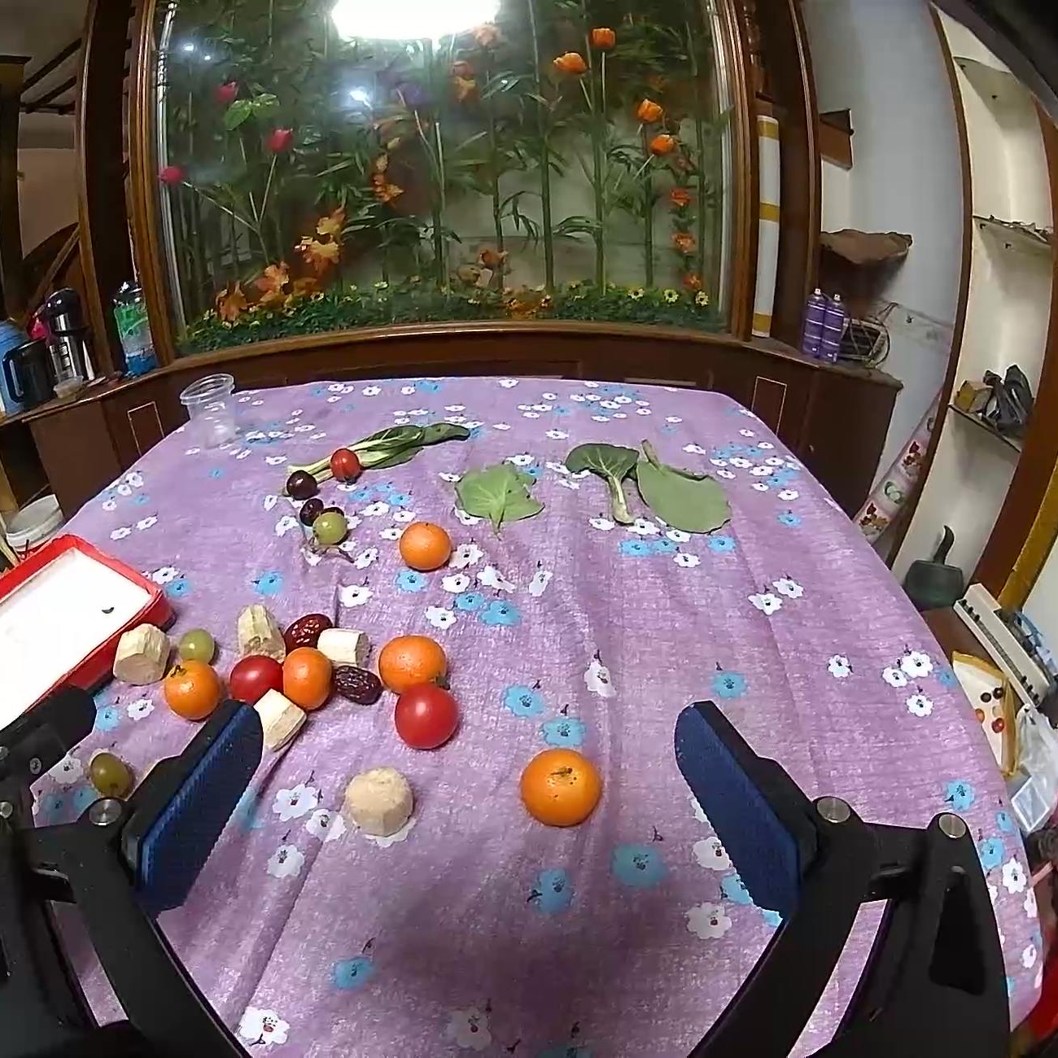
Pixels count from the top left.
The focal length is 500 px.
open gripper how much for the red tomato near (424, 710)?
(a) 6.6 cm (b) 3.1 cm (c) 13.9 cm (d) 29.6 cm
b

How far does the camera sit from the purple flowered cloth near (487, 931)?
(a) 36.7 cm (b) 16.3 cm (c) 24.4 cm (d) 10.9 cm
b

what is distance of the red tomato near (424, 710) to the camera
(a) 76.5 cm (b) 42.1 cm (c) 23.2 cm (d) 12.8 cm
c

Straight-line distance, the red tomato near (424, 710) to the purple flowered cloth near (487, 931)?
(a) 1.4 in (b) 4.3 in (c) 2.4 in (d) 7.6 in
b

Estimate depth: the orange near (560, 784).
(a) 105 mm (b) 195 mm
b

